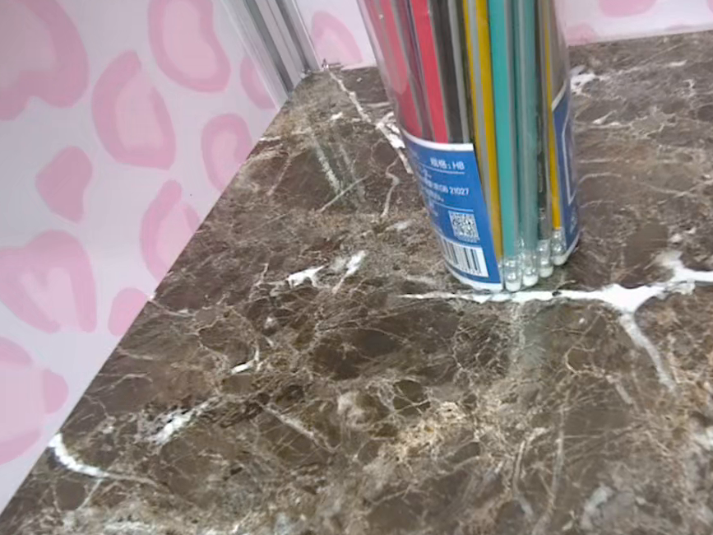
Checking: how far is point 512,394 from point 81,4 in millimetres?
320 millimetres

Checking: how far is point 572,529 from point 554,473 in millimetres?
19 millimetres

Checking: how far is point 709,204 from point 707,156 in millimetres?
32 millimetres

